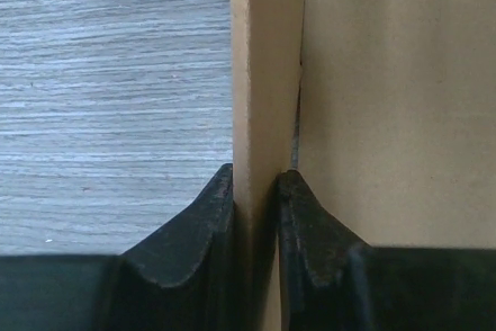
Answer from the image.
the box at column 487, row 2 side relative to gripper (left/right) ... Right
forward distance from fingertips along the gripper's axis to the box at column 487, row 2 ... 3.4cm
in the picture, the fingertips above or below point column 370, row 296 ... Above
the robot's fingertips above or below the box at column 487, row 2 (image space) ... Below
